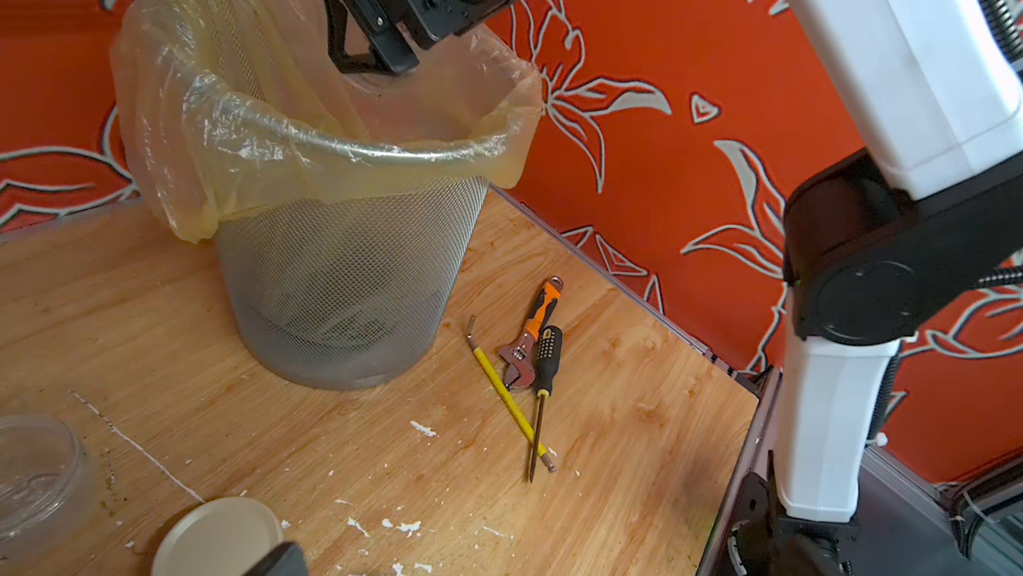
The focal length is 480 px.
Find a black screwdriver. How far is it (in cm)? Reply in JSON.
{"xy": [550, 338], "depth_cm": 59.4}
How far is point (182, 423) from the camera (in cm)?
41.5
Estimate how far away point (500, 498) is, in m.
0.46
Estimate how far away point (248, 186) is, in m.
0.28
